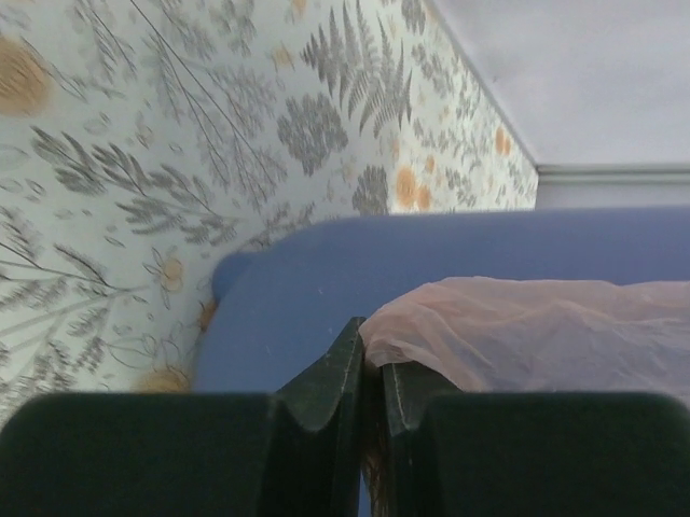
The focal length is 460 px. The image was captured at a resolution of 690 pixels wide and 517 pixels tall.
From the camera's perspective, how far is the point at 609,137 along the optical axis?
72.5 centimetres

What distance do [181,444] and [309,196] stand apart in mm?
301

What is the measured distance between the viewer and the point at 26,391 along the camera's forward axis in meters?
0.196

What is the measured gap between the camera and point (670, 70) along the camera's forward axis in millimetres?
517

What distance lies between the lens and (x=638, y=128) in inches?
26.49

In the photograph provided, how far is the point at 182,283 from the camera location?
0.251m

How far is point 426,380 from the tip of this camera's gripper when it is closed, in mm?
59

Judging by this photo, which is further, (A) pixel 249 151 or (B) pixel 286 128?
(B) pixel 286 128

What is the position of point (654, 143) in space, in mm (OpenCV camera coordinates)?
(508, -189, 718)

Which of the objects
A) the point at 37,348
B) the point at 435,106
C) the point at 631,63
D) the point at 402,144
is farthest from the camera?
the point at 631,63

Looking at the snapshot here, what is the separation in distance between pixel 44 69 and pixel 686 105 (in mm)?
708

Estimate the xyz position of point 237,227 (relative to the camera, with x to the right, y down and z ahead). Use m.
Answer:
(-0.062, -0.018, 0.278)

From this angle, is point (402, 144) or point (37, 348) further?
point (402, 144)

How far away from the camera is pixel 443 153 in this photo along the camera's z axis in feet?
1.654

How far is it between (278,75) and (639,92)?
519mm

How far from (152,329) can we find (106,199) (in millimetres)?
67

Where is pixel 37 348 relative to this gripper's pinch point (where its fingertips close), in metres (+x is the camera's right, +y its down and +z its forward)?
(-0.135, 0.017, 0.049)

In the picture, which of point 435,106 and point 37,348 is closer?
point 37,348

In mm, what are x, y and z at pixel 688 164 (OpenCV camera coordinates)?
(602, -166, 762)

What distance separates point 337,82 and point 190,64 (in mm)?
128

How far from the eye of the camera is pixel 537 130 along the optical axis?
75.2 centimetres

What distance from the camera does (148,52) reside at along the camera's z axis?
0.226 meters

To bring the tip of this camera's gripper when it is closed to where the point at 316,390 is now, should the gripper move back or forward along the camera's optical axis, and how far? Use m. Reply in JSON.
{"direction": "back", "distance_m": 0.062}

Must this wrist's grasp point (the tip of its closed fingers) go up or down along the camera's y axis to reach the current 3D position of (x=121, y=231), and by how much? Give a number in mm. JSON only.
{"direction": "up", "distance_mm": 33}

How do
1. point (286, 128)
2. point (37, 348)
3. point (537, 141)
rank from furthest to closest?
point (537, 141) > point (286, 128) > point (37, 348)

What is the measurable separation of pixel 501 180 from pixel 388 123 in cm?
33.5

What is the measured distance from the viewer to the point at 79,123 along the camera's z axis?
0.670 ft
